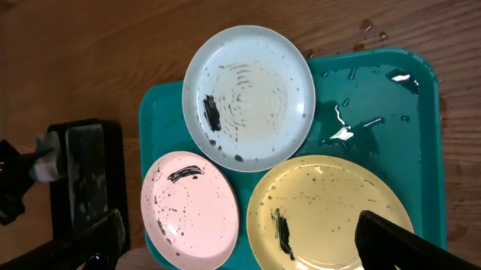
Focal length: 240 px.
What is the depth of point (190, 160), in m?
0.378
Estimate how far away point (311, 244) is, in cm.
30.5
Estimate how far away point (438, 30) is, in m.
0.249
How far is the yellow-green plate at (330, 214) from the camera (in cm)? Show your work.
Physical span ≈ 18.1 cm
Edges: (247, 212), (406, 212)
Apparent span = 406 - 247 = 159 px
Depth = focal length * physical span / apparent span = 240 * 18.1 / 159 = 27.3 cm
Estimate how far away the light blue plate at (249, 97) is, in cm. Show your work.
Physical span ≈ 18.7 cm
Edges: (248, 25), (248, 172)
Apparent span = 172 - 25 = 147 px
Depth = focal length * physical span / apparent span = 240 * 18.7 / 147 = 30.5 cm
